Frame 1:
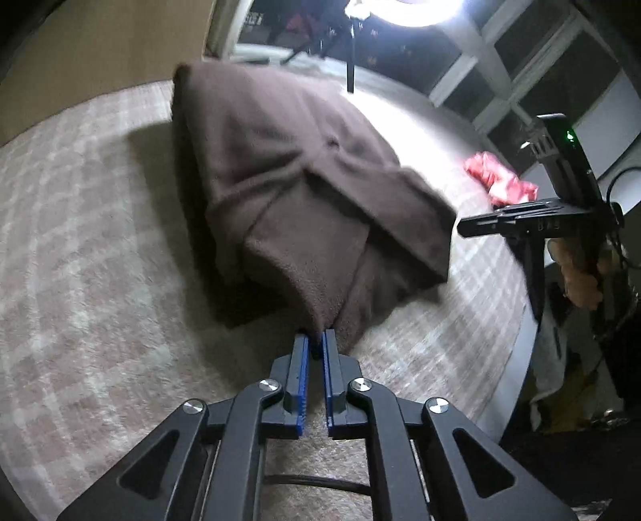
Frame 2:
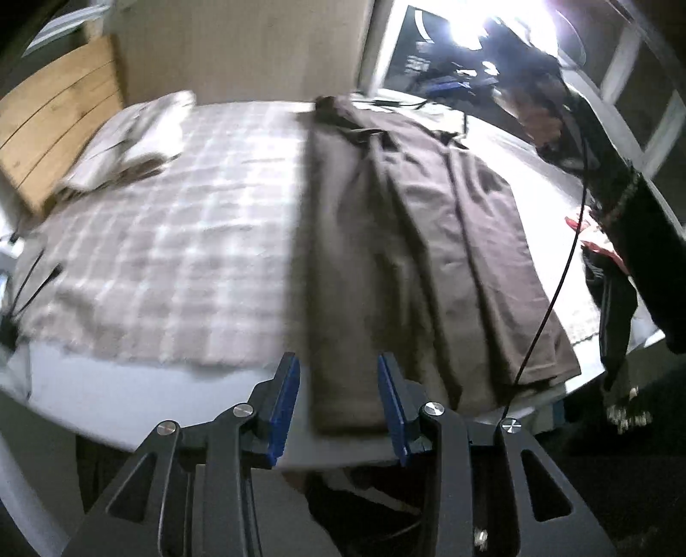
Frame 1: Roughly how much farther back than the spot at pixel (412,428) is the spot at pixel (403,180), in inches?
About 5.4 in

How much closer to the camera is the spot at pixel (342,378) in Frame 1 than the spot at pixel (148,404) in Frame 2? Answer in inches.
3.2 in

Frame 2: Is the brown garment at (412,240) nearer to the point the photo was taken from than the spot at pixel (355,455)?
No

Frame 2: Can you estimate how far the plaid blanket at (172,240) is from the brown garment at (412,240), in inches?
About 10.7 in

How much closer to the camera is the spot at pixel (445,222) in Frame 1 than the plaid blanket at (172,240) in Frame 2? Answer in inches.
2.2 in

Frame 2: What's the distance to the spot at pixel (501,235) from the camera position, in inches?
About 12.2 in

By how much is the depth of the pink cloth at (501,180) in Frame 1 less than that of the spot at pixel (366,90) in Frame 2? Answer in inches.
6.5 in

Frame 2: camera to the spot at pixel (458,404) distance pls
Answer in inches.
About 7.7 in

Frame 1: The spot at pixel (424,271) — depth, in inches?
About 7.8 in

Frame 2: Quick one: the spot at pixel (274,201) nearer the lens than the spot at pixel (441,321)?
No

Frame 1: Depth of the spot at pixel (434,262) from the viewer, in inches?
About 7.6 in

